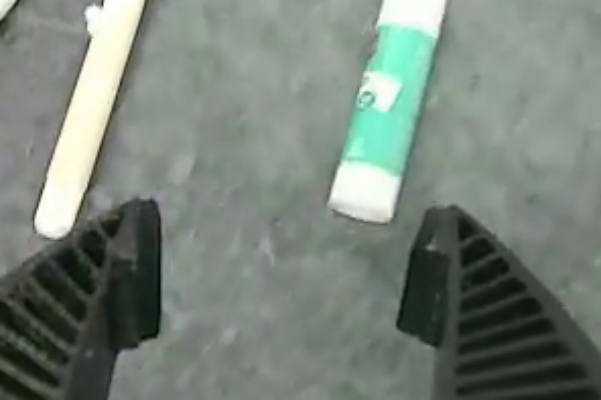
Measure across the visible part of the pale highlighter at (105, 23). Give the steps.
Physical size: about 1.6 cm
Edges: (86, 17), (136, 33)
Size in the image = sqrt((136 - 86)^2 + (33 - 17)^2) = 52 px
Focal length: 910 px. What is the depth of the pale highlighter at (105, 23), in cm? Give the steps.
Depth = focal length * physical size / size in the image = 910 * 1.6 / 52 = 28.0 cm
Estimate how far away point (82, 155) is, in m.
0.266
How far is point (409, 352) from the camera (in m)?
0.278
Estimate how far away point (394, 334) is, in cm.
27.9
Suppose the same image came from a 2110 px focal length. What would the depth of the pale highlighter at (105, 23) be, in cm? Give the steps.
Depth = focal length * physical size / size in the image = 2110 * 1.6 / 52 = 64.9 cm
